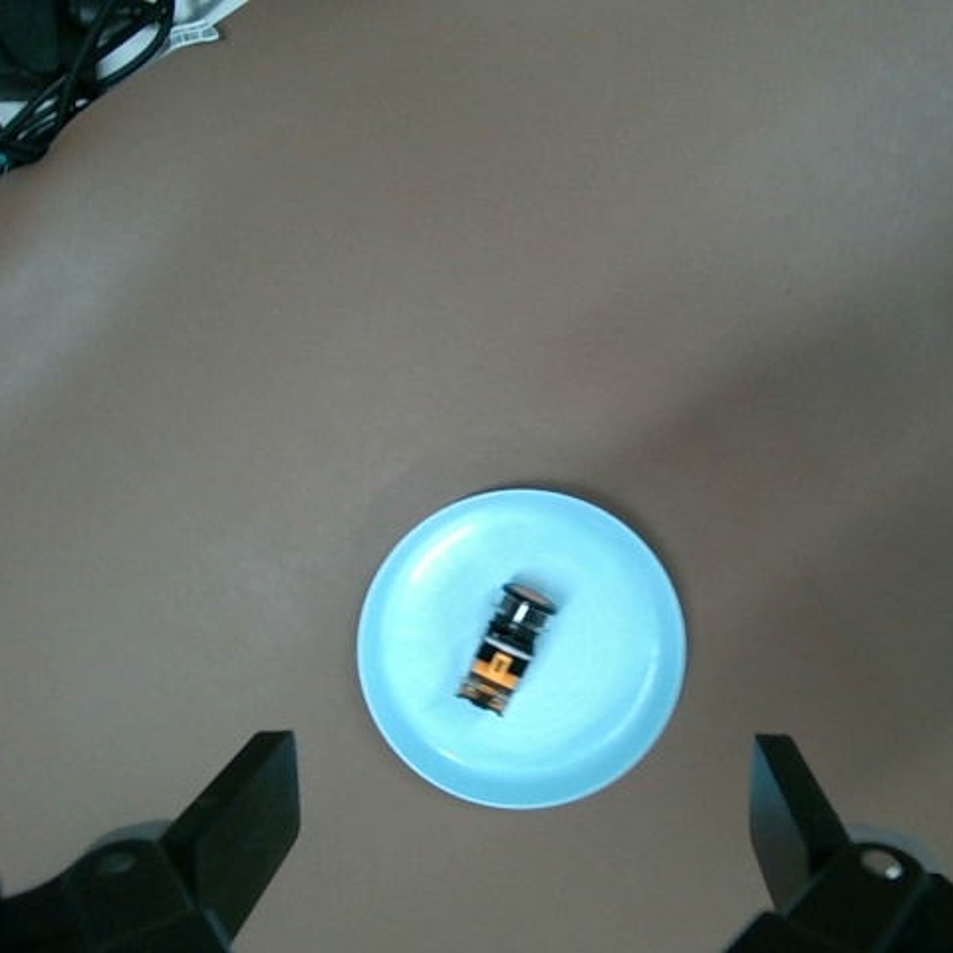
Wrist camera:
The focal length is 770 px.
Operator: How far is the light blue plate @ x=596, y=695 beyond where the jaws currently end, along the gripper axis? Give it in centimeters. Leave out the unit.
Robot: 28
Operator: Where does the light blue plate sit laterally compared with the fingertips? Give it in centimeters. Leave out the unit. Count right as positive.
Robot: 2
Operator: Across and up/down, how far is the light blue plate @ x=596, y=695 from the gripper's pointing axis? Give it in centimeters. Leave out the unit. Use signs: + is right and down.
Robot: 2, 9
